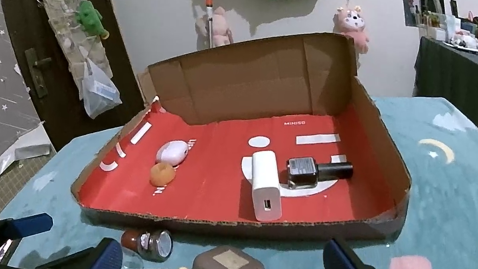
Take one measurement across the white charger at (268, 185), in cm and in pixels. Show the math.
Physical size ~ 2.5 cm
Opposite edges: (252, 187), (279, 185)
Size in pixels = sqrt((279 - 252)**2 + (187 - 185)**2) = 27 px
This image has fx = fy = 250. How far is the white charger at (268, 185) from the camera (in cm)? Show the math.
Depth = focal length * physical size / size in pixels = 250 * 2.5 / 27 = 23.1 cm
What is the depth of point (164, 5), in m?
1.21
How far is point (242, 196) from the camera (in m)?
0.28
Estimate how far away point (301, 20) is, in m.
1.07
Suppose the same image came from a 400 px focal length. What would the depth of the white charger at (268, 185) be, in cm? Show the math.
Depth = focal length * physical size / size in pixels = 400 * 2.5 / 27 = 37.0 cm
